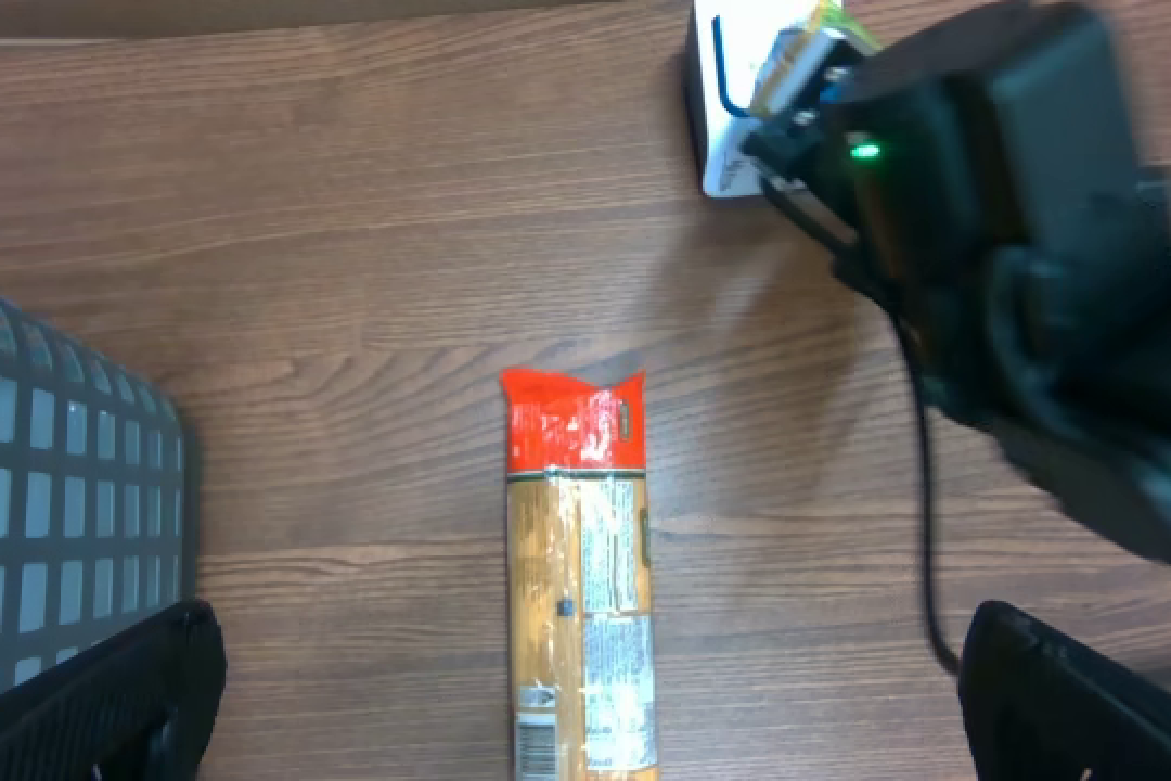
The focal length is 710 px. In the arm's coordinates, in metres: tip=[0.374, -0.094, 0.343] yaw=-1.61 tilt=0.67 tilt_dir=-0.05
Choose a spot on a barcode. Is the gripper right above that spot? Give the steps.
Barcode: at (536, 736)
Going straight down, the gripper lands at: (573, 571)
Gap right in the image ≈ -0.019 m
Gap up in the image ≈ -0.091 m
Image right, in the arm's axes = (cos(yaw), sin(yaw)) = (cos(-1.61), sin(-1.61)) = (-0.039, -0.999)
Image up, in the arm's axes = (-sin(yaw), cos(yaw)) = (0.999, -0.039)
Move = gap right × image right + gap up × image up = -0.019 × (-0.039, -0.999) + (-0.091) × (0.999, -0.039) = (-0.090, 0.023) m
Target = tip + move = (0.374, -0.094) + (-0.090, 0.023) = (0.284, -0.071) m
Length of the move = √((-0.090)² + 0.023²) = 0.093 m
Lined up (within 0.02 m)? 0.093 ≥ 0.02, so no
